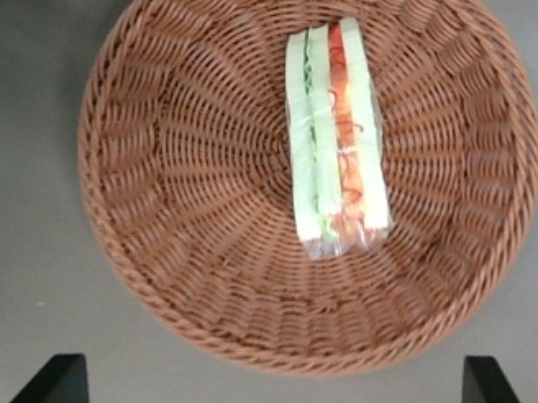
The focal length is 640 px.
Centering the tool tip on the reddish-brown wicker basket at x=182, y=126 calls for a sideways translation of 8.7 cm to the left.
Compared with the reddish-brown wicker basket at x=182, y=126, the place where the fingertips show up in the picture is lower.
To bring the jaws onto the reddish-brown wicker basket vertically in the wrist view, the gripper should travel 2.9 cm up.
